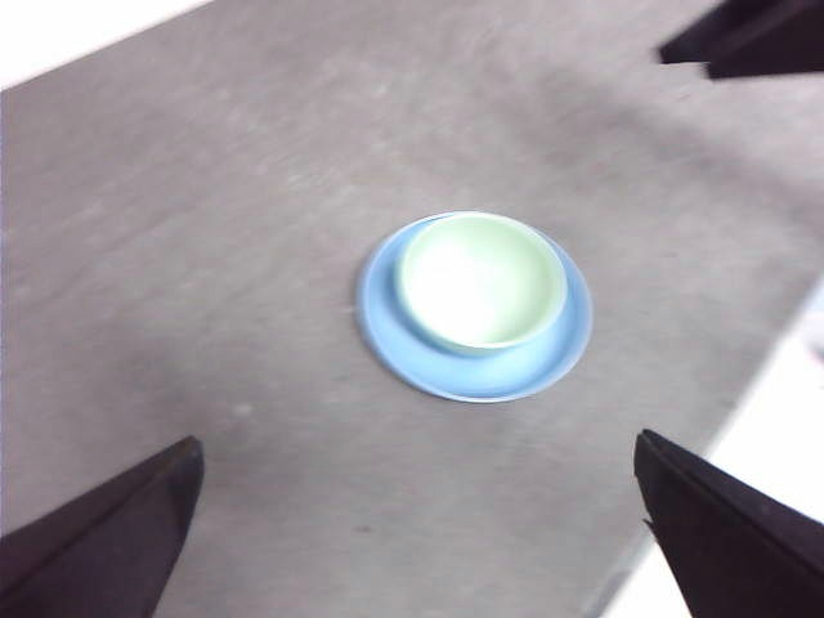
the green bowl at pixel x=482, y=280 est. width ... 13.1 cm
